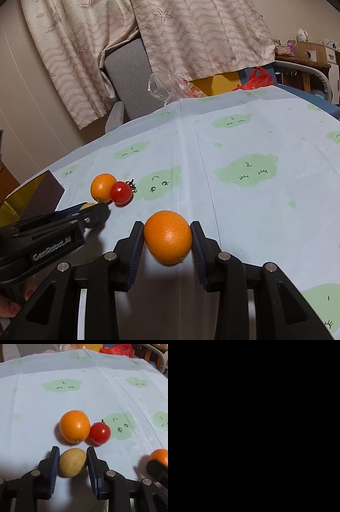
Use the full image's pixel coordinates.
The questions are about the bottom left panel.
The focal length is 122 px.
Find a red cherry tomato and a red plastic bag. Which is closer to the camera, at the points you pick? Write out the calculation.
Red cherry tomato: at (99, 433), depth ≈ 13.2 cm
Red plastic bag: at (119, 348), depth ≈ 66.3 cm
Depths: 13.2 < 66.3
Closer: red cherry tomato
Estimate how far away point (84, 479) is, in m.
0.116
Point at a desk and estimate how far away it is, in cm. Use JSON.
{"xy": [34, 402], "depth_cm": 18.2}
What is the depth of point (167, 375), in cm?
176.2
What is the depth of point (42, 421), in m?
0.161
